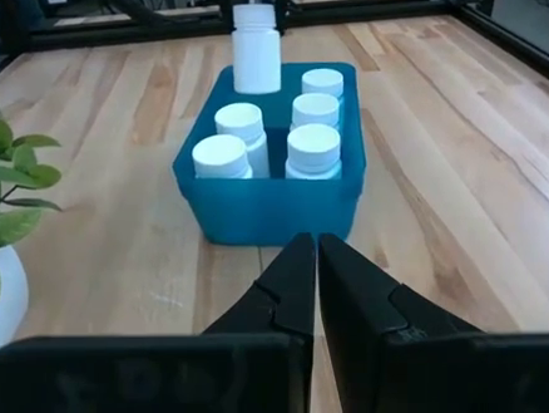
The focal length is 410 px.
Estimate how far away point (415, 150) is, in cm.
38.6
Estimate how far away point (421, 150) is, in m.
0.385
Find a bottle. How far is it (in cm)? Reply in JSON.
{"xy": [313, 141], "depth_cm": 27.2}
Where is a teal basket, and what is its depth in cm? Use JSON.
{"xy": [252, 211], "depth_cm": 26.8}
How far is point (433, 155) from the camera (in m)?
0.379
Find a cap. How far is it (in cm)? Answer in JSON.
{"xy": [218, 151], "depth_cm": 27.2}
